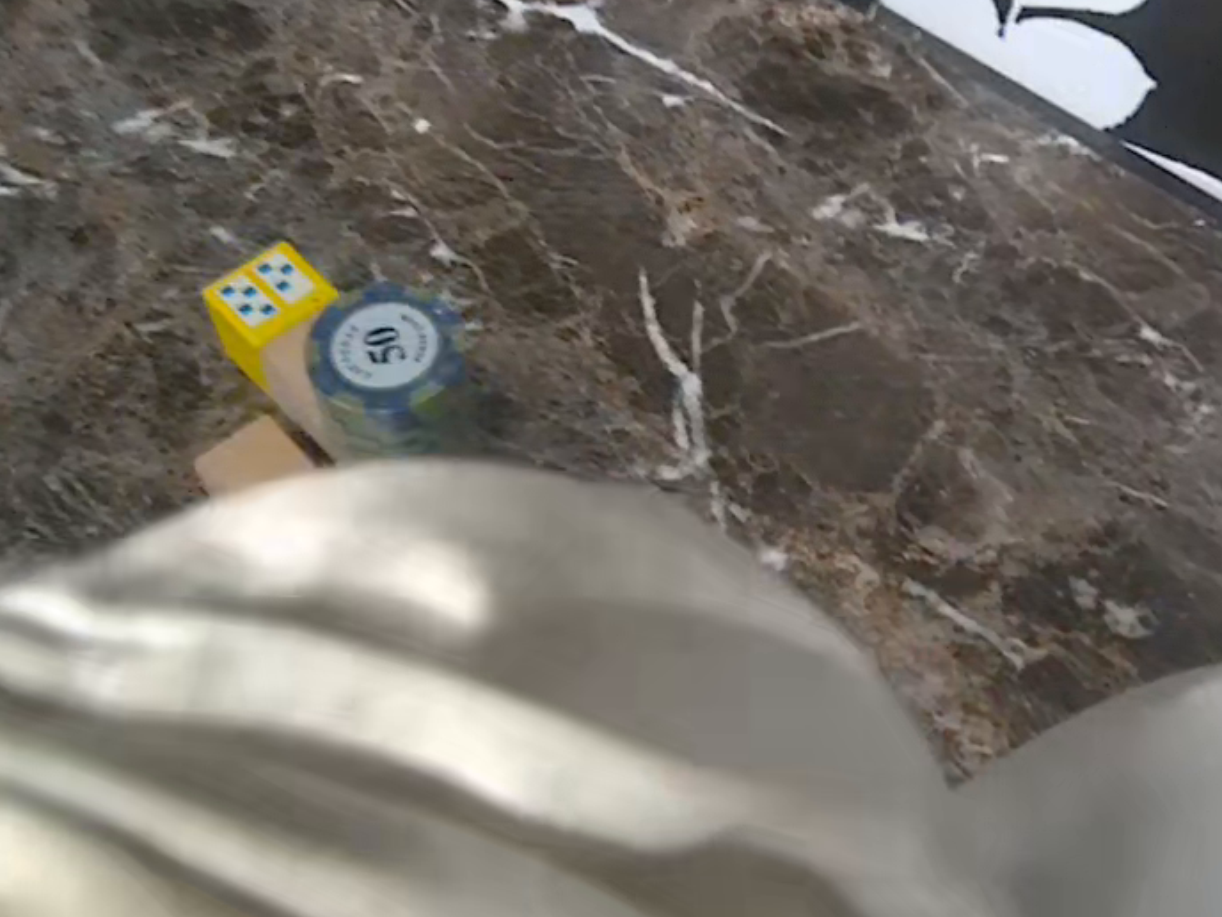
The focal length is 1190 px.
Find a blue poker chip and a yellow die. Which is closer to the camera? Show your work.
Blue poker chip: at (386, 340), depth ≈ 30.6 cm
Yellow die: at (267, 295), depth ≈ 35.6 cm
Compare the depths: 30.6 < 35.6
Closer to the camera: blue poker chip
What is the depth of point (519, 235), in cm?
41.9
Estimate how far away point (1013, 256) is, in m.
0.440
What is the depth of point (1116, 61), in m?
0.498
